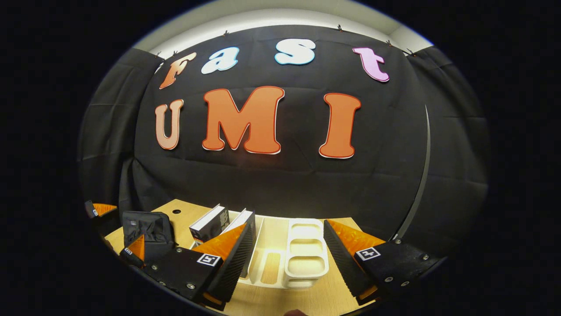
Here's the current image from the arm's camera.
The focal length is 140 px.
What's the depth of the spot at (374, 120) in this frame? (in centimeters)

Approx. 54.3 cm

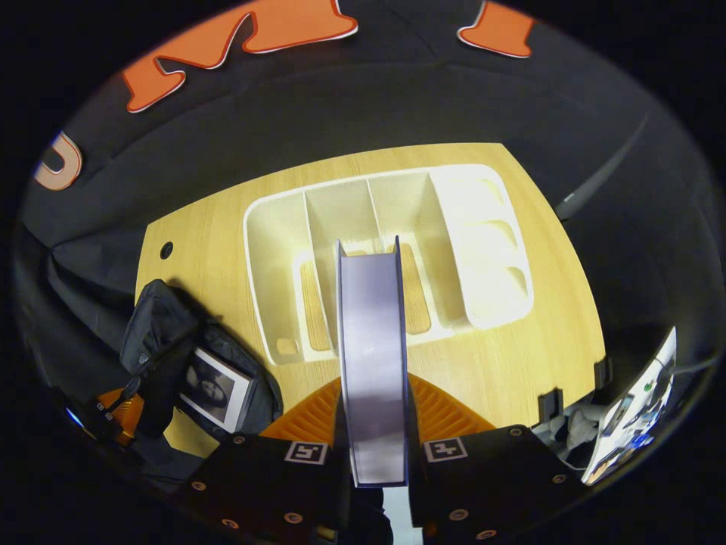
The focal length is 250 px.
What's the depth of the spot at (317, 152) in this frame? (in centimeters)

Approx. 49.4 cm

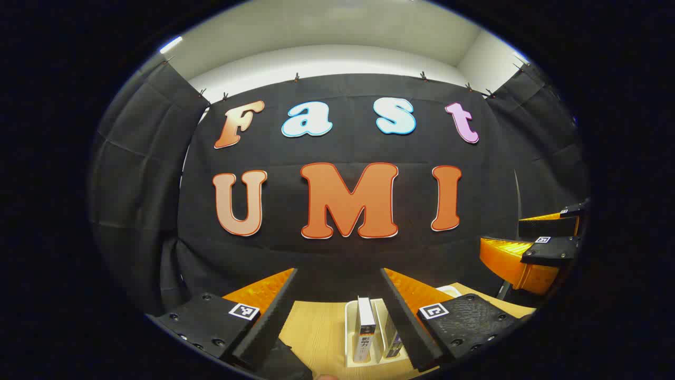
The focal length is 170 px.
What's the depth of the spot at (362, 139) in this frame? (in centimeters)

Approx. 63.7 cm

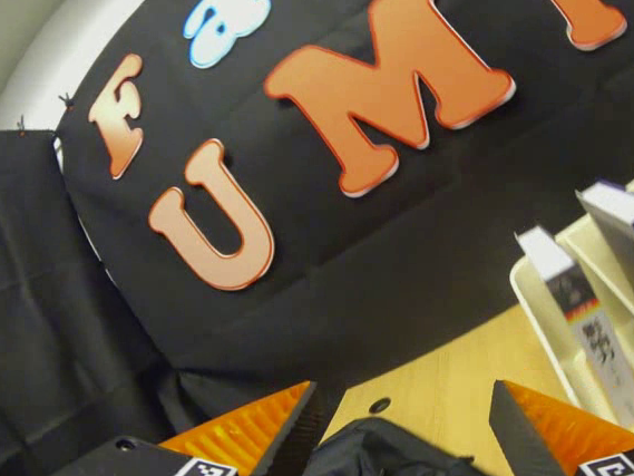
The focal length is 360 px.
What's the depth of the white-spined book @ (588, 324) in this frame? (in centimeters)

Approx. 21.6 cm

